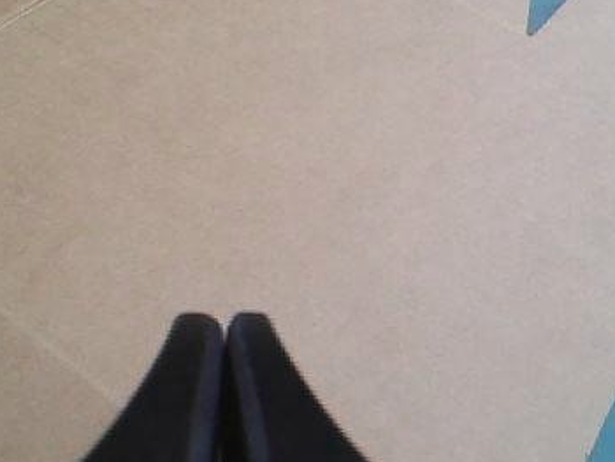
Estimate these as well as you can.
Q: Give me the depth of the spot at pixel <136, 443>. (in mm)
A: 86
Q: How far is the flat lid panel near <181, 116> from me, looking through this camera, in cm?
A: 34.5
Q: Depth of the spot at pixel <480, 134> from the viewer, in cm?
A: 38.2
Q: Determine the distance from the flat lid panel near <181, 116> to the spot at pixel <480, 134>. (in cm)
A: 13.0
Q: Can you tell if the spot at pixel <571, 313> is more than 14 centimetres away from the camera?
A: Yes.
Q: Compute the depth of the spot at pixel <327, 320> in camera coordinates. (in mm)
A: 306
